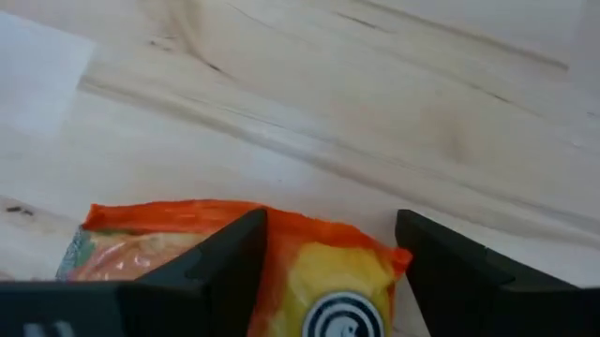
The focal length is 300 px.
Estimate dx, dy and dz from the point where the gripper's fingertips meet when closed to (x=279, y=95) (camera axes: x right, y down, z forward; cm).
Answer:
(-1.9, -4.6, 0.0)

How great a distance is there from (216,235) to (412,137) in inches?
2.84

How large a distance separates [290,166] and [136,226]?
0.171ft

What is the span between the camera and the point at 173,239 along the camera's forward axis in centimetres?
9.1

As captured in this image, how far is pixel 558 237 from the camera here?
0.331 ft

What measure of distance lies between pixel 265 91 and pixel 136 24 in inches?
2.17

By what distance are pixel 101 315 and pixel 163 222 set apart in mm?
61

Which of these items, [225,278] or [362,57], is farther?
[362,57]

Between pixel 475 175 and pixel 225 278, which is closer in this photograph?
pixel 225 278

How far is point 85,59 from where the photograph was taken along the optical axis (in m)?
0.111

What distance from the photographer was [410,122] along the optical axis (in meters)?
0.107

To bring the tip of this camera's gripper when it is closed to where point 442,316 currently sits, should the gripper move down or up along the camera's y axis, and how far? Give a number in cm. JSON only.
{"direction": "down", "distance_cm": 1.8}

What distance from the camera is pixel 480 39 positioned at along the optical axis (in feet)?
0.354

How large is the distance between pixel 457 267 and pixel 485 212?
0.043m

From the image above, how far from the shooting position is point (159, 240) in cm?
9.1

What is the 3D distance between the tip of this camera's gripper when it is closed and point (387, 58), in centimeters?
6.3

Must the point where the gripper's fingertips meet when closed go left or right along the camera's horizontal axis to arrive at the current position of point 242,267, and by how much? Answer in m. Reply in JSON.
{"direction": "left", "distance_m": 0.026}

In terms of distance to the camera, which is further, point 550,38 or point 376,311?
point 550,38

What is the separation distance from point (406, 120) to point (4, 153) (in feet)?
0.471

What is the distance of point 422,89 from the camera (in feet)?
0.353

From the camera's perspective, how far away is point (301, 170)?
107mm

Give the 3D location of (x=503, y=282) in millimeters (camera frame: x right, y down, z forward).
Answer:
(39, 21, 58)

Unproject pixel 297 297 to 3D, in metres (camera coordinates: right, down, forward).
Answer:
(-0.001, 0.034, 0.084)

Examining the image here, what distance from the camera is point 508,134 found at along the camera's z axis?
0.105m

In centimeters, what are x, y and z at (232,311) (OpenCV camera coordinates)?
(-1.6, 3.2, 7.1)
